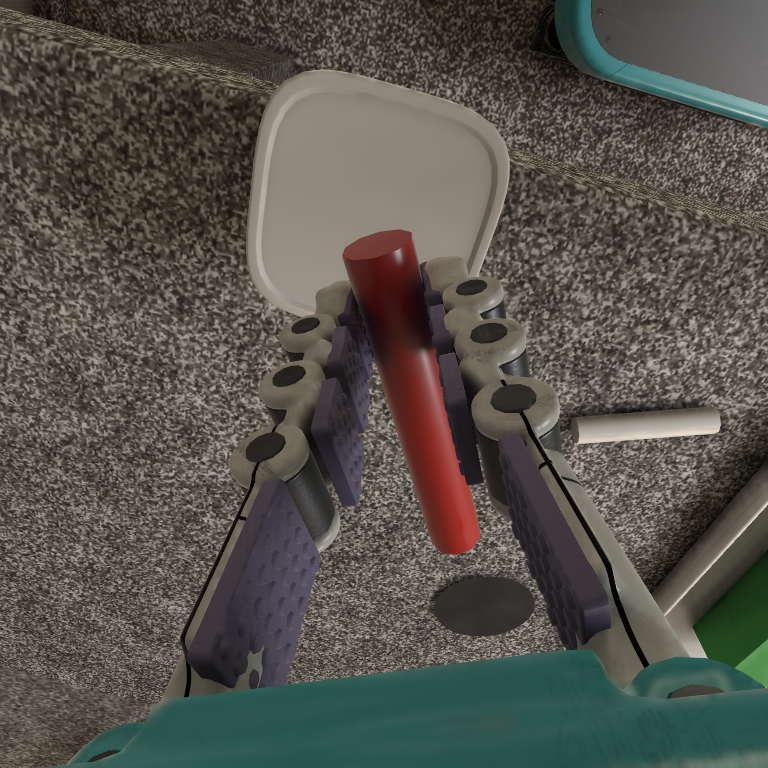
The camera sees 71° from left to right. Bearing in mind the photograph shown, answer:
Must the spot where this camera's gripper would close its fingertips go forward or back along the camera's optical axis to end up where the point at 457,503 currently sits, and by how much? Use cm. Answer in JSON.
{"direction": "forward", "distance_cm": 3.8}

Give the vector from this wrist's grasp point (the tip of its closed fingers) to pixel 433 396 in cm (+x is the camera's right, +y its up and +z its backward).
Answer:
(1.1, -1.8, -1.3)

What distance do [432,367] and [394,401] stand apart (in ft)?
0.054

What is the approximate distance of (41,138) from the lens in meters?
0.300

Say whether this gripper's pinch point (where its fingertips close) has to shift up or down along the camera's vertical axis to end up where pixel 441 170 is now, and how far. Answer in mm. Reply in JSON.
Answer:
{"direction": "up", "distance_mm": 81}

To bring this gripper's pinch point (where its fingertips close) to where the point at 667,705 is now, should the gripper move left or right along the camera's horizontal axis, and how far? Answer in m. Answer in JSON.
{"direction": "right", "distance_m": 0.017}

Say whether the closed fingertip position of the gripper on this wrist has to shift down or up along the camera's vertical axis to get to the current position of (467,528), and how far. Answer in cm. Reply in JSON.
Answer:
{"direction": "down", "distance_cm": 6.7}

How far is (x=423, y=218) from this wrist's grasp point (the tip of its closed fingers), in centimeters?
12.0

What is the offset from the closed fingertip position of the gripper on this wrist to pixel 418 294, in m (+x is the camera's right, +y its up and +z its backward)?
(0.006, 0.010, 0.003)

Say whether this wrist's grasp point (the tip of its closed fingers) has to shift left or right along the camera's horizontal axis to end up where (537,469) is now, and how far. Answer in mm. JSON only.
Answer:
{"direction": "right", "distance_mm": 19}

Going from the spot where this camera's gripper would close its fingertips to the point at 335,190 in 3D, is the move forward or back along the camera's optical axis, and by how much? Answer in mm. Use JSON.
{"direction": "forward", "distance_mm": 94}

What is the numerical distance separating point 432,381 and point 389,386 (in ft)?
0.043

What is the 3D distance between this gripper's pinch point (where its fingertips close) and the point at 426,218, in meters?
0.120

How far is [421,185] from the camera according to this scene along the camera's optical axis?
24.2 centimetres

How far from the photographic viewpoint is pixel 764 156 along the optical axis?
3.492 feet

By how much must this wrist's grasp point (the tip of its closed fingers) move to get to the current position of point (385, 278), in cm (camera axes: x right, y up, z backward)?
(-0.3, 1.3, 1.0)

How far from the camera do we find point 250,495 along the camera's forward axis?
9.1cm

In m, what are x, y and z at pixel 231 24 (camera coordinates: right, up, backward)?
(-0.272, 0.641, -0.951)

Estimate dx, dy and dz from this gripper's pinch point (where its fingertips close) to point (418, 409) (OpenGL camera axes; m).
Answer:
(0.007, -0.022, -0.014)

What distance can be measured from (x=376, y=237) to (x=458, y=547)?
11.7 cm
